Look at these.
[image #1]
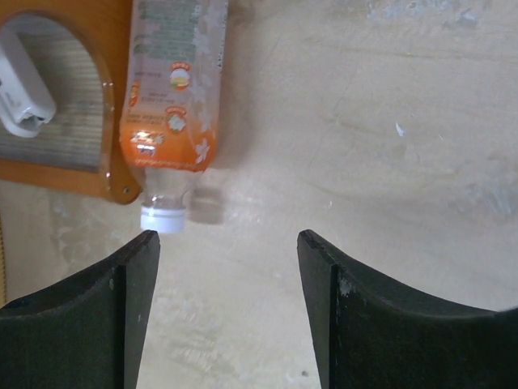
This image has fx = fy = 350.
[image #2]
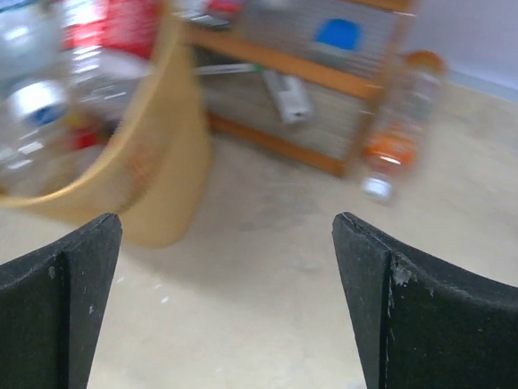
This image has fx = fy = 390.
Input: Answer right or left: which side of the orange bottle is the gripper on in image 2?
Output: left
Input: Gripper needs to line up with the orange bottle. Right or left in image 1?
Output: left
